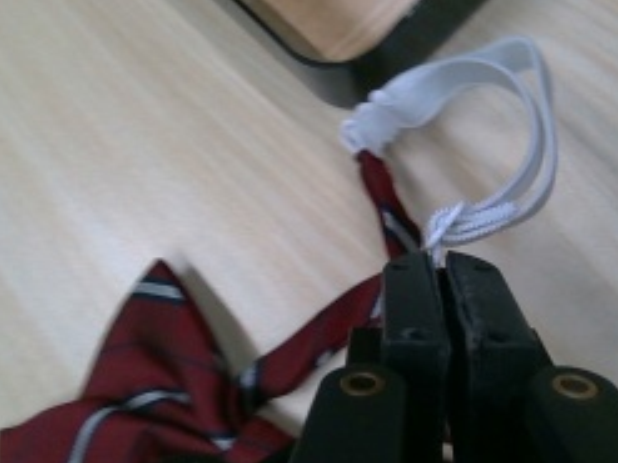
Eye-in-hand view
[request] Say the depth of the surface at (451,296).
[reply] The camera is 3.6 inches from the surface at (451,296).
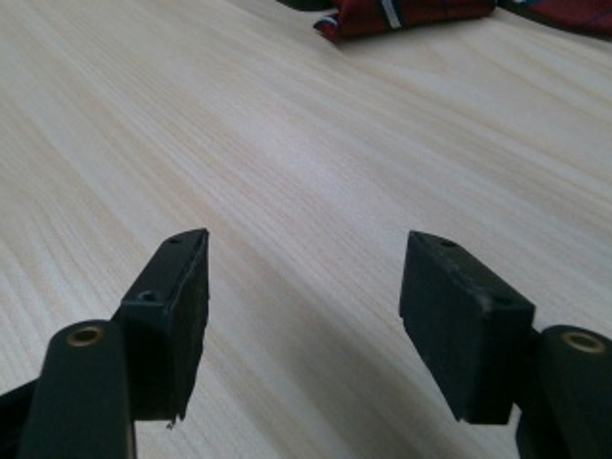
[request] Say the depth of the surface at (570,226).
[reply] The camera is 5.4 inches from the surface at (570,226).
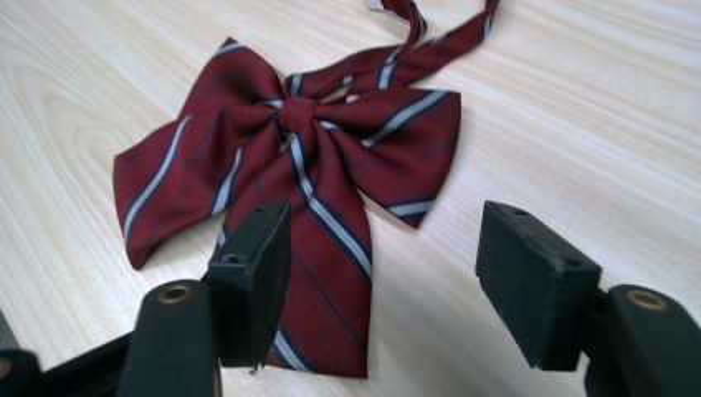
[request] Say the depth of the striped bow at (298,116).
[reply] The camera is 5.9 inches from the striped bow at (298,116).
